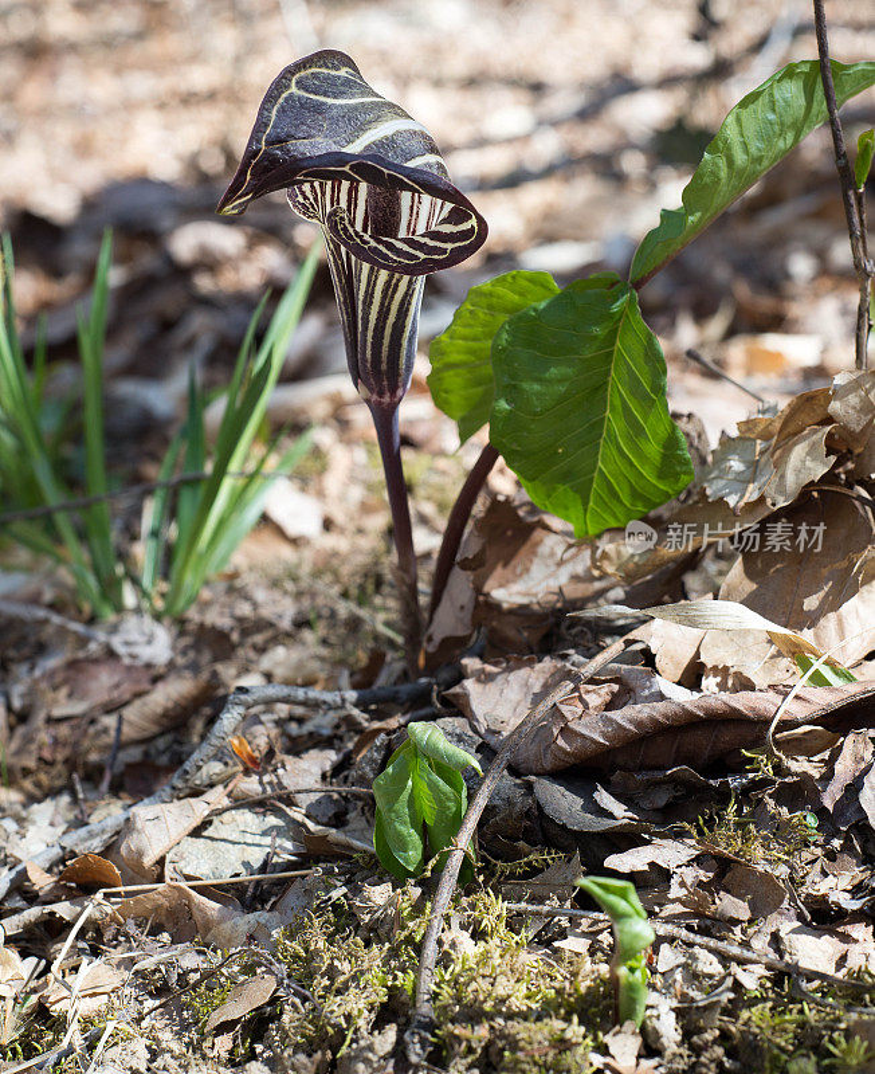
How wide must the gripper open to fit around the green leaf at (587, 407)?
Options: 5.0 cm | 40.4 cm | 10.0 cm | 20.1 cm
5.0 cm
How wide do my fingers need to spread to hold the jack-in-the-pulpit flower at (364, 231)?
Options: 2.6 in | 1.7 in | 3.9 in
2.6 in
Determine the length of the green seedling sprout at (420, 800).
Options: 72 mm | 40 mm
40 mm
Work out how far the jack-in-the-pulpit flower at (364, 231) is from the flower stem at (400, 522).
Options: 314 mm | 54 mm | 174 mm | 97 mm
97 mm
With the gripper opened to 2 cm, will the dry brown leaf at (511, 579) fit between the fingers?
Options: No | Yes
No
